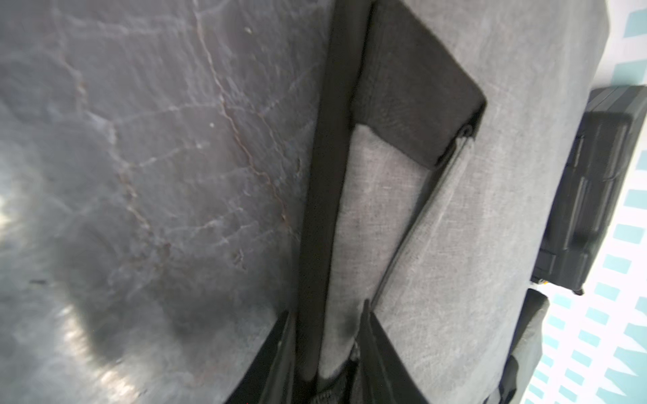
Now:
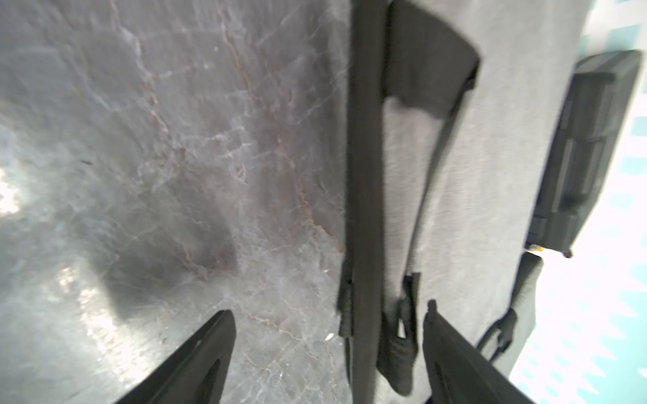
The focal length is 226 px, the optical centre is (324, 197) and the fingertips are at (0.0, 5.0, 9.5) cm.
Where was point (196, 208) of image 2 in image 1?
[182, 308]
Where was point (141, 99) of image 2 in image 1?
[114, 194]
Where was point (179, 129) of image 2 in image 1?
[163, 222]
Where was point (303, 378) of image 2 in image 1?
out of view
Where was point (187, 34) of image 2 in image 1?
[176, 111]
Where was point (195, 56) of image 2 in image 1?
[185, 135]
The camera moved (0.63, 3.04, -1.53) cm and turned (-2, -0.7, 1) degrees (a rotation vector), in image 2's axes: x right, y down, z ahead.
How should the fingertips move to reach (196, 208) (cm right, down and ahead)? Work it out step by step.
Same point in image 1: (182, 308)
Lens distortion: small
Corrected for the turn = (182, 308) rotated by (2, 0.7, -1) degrees = (190, 300)
Parallax in y = 300 - 208 = 92 px
Pixels from centre = 300 - 197 = 103 px
Depth = (focal length * move down - pixels from centre * move ahead) / parallax = (226 * 3.04 - 103 * (-1.53)) / 92 = (687.04 - (-157.59)) / 92 = 844.63 / 92 = 9.2 cm
Right of the camera = (x - centre x) * depth / focal length = (196 - 324) * 9.2 / 226 = -5.2 cm
Down from the camera = (y - centre y) * depth / focal length = (208 - 197) * 9.2 / 226 = 0.4 cm
Offset = (right, down, depth) - fingertips = (-5.2, 0.4, 9.2) - (0.0, 5.0, 9.5) = (-5.2, -4.6, -0.3) cm
Between the fingers? no
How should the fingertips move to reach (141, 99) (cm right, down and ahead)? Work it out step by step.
Same point in image 1: (114, 194)
Lens distortion: small
Corrected for the turn = (114, 194) rotated by (2, 0.7, -1) degrees = (119, 190)
Parallax in y = 190 - 99 = 91 px
Pixels from centre = 190 - 197 = -7 px
Depth = (focal length * move down - pixels from centre * move ahead) / parallax = (226 * 3.04 - (-7) * (-1.53)) / 91 = (687.04 - 10.71) / 91 = 676.33 / 91 = 7.4 cm
Right of the camera ~ -6.0 cm
Down from the camera ~ -3.0 cm
Offset = (right, down, depth) - fingertips = (-6.0, -3.0, 7.4) - (0.0, 5.0, 9.5) = (-6.0, -8.0, -2.1) cm
Between the fingers? no
